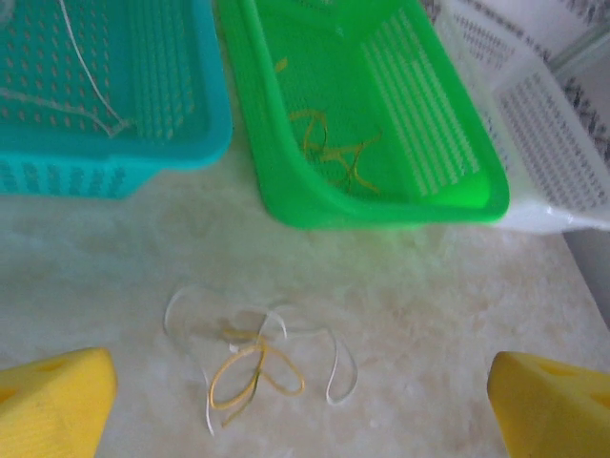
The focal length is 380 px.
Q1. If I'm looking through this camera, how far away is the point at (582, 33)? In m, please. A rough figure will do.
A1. I'd estimate 0.67 m.

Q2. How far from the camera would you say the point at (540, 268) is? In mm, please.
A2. About 534 mm.

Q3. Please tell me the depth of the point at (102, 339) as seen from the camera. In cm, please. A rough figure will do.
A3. Around 22 cm.

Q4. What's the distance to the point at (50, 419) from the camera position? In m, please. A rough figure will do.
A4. Estimated at 0.07 m.

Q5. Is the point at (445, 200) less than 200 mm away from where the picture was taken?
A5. No

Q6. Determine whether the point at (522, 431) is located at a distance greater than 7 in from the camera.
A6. No

